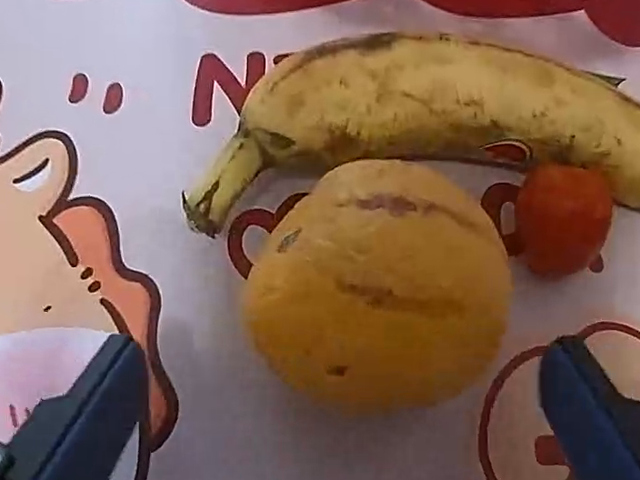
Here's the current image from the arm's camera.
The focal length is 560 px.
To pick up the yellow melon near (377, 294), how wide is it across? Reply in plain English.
From the image, the width of the yellow melon near (377, 294) is estimated at 4.8 cm.
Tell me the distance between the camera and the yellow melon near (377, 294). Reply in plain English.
The camera sees the yellow melon near (377, 294) at a depth of 9.2 cm.
